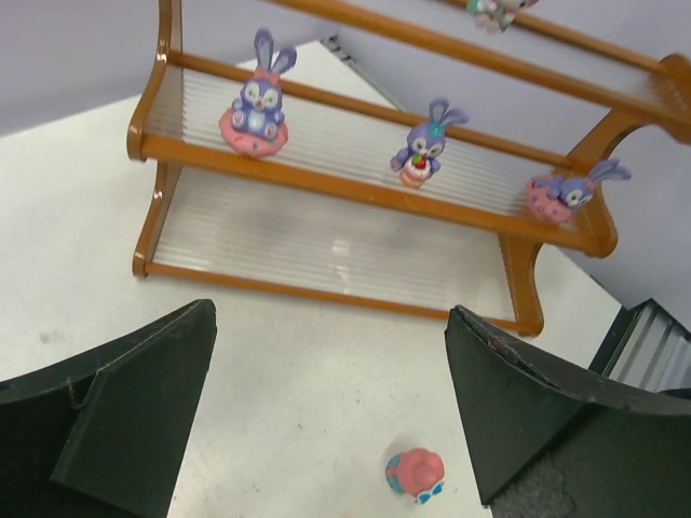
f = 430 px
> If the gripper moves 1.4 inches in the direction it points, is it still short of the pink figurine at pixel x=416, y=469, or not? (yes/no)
no
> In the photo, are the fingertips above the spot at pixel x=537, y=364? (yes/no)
yes
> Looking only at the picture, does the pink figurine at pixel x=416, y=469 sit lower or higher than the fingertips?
lower
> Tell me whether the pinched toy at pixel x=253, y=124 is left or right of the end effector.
left
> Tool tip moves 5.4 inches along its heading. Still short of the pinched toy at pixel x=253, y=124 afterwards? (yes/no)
yes
